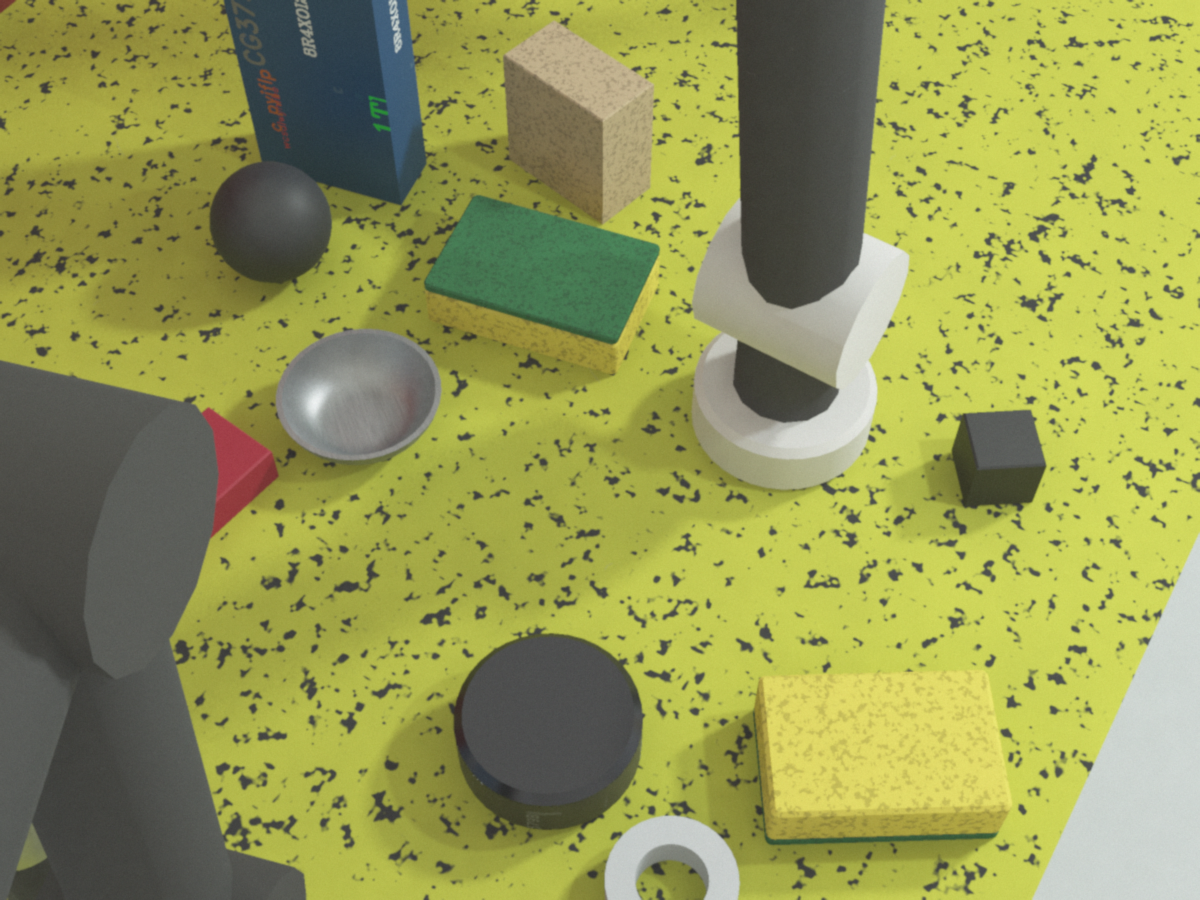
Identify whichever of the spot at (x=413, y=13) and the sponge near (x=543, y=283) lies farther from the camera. spot at (x=413, y=13)
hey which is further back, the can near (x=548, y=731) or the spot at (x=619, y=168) spot at (x=619, y=168)
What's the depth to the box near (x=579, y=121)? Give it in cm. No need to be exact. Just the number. 89
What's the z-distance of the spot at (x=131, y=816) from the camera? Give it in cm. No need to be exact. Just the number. 41
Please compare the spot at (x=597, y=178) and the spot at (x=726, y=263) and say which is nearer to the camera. spot at (x=726, y=263)
